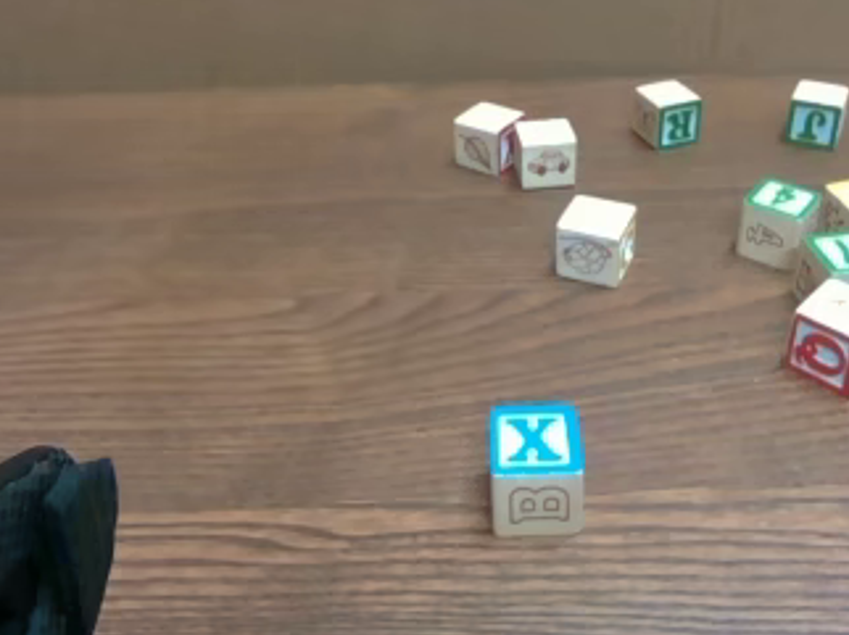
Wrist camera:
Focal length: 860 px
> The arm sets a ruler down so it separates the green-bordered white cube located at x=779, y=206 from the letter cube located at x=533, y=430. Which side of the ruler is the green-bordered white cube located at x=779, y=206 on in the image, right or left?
Right.
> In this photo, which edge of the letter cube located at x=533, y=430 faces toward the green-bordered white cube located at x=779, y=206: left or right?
Right.
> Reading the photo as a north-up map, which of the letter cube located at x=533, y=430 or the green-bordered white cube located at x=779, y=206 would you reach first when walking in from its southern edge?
The letter cube.
